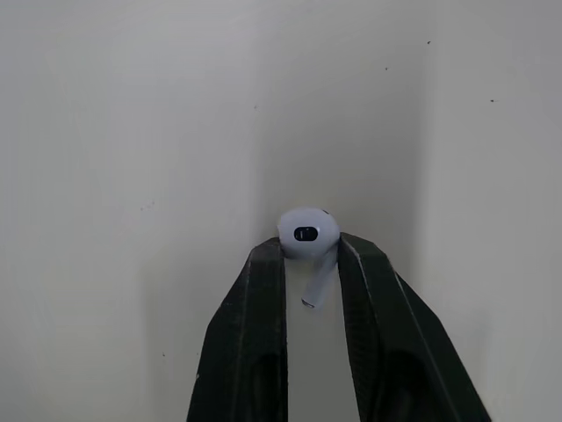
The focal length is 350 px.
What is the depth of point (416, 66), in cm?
9.5
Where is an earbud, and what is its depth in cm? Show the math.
Position in the image: (309, 232)
Edges: (299, 208), (328, 286)
Span in the image = √((328 - 299)² + (286 - 208)²) = 83 px
Real span ≈ 2.4 cm
Depth = focal length × real span / span in the image = 350 × 2.4 / 83 = 10.1 cm
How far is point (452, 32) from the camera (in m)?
0.094
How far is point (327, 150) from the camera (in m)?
0.098
